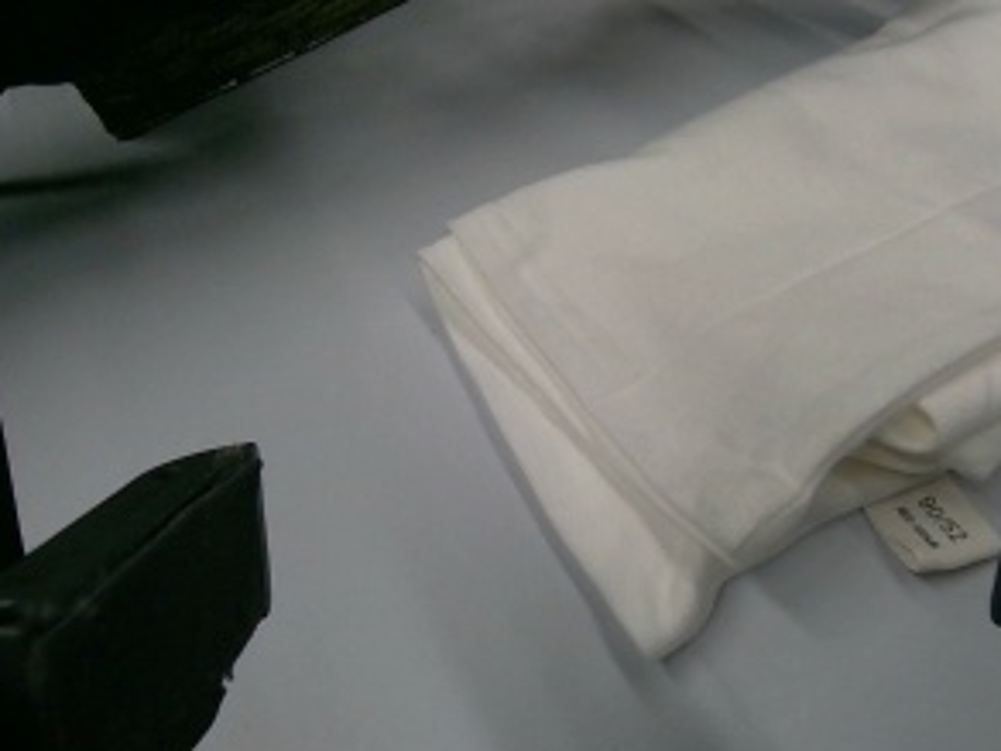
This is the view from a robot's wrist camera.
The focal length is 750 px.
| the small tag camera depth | 16 centimeters. |
